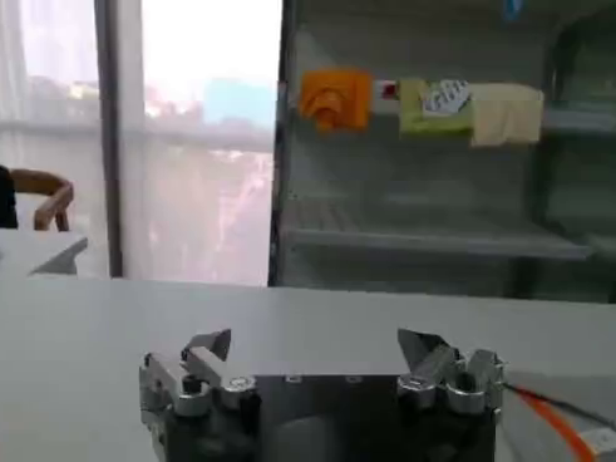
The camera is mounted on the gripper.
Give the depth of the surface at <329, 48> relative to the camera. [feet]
4.7 ft
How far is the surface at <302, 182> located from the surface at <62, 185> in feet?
3.0 ft
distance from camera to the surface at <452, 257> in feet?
5.2 ft
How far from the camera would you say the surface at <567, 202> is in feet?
4.9 ft
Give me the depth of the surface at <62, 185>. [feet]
5.0 ft
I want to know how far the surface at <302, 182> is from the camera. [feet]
5.0 ft
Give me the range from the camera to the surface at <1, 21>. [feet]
5.2 ft
